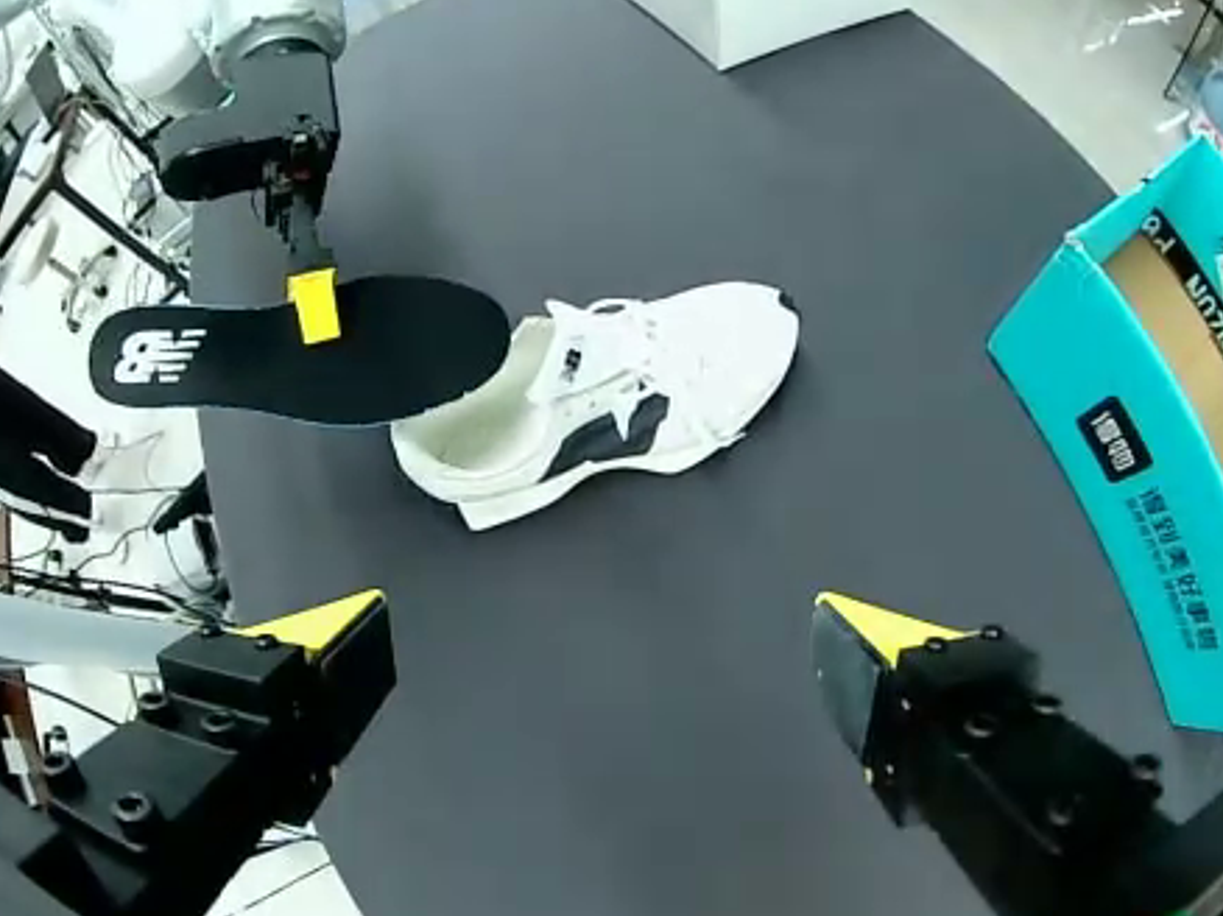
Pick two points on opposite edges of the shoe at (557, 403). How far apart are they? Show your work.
Physical span ≈ 28.4 cm
Edge pixels: (394, 452), (800, 331)
Apparent span = sqrt((800 - 394)^2 + (452 - 331)^2) = 424 px
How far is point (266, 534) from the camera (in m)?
0.46
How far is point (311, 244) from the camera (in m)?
0.29
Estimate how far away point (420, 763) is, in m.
0.37
